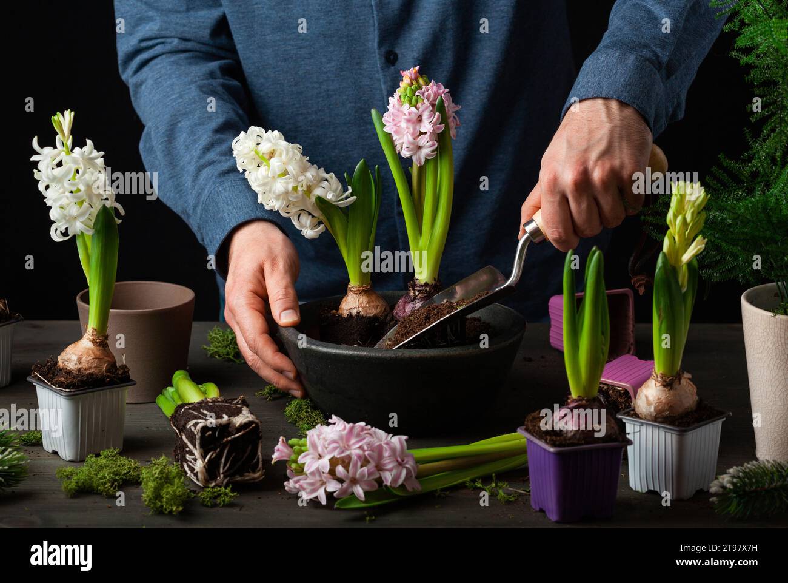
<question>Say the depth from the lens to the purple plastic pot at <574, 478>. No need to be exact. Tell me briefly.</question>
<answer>1014 millimetres from the camera.</answer>
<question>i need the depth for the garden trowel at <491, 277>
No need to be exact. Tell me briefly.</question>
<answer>Its depth is about 1219 millimetres.</answer>
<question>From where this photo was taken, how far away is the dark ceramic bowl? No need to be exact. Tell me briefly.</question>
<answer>That's 1125 millimetres.</answer>
